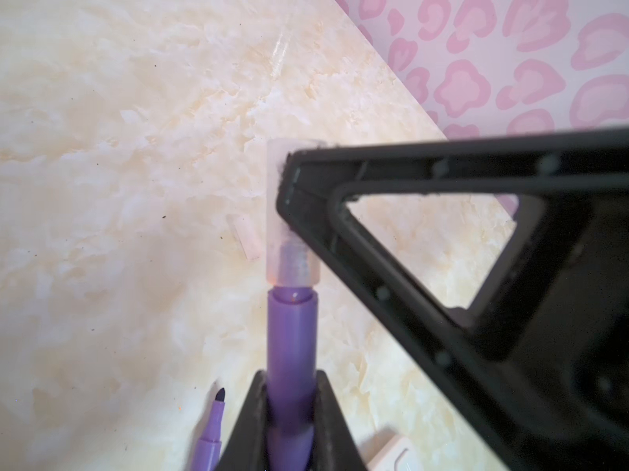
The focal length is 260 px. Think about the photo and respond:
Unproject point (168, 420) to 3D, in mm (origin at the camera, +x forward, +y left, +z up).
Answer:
(152, 89, -105)

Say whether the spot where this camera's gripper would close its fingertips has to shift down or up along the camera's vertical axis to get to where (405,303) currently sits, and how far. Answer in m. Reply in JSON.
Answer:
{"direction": "up", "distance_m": 0.037}

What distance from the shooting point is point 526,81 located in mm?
463

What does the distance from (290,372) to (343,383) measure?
0.17m

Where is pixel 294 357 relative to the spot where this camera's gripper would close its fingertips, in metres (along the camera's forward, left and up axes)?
(-0.024, -0.005, 0.020)

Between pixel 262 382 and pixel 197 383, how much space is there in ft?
0.40

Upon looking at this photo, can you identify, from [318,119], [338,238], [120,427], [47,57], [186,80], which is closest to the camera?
[338,238]

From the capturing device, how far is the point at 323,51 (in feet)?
1.37

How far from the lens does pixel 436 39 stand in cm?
50.2

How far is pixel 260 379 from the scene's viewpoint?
0.251 feet

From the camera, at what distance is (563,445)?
46mm

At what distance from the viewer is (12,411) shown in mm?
121

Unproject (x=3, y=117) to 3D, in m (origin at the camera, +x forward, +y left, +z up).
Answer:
(0.165, 0.221, 0.079)

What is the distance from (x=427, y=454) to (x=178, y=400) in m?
0.21

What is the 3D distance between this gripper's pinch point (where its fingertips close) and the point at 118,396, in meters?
0.12

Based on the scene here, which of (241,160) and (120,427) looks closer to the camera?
(120,427)

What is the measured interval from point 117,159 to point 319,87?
0.908 ft

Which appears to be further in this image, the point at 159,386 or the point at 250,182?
the point at 250,182

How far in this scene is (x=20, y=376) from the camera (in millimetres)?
126

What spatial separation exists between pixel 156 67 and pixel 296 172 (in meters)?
0.28

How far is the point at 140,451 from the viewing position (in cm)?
14.1

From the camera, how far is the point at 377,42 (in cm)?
55.6

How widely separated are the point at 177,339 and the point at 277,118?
241mm

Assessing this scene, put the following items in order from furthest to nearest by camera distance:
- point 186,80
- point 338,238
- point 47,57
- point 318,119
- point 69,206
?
point 318,119
point 186,80
point 47,57
point 69,206
point 338,238

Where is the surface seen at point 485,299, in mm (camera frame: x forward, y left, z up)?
(77, -46, -16)

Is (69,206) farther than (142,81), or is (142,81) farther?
(142,81)

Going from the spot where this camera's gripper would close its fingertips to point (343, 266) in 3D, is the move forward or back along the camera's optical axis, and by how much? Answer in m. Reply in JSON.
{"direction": "back", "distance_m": 0.034}
